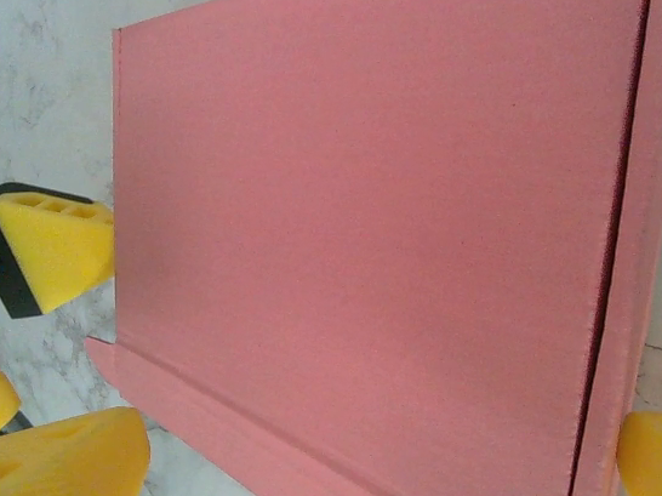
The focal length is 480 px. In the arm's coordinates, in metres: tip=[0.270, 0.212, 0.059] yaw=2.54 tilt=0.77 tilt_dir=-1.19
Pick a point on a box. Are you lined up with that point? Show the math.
Box: at (380, 222)
Going straight down, the gripper lands at: (434, 408)
Error right in the picture ≈ -0.014 m
Error up in the picture ≈ 0.042 m
Picture right, in the arm's axes = (cos(yaw), sin(yaw)) = (cos(2.54), sin(2.54)) = (-0.824, 0.566)
Picture up, in the arm's axes = (-sin(yaw), cos(yaw)) = (-0.566, -0.824)
Move = error right * picture right + error up * picture up = -0.014 * (-0.824, 0.566) + 0.042 * (-0.566, -0.824) = (-0.012, -0.043) m
Goal = tip + move = (0.270, 0.212) + (-0.012, -0.043) = (0.258, 0.169) m
Length of the move = sqrt((-0.012)^2 + (-0.043)^2) = 0.045 m
Lined up (within 0.02 m)? 0.045 >= 0.02, so no
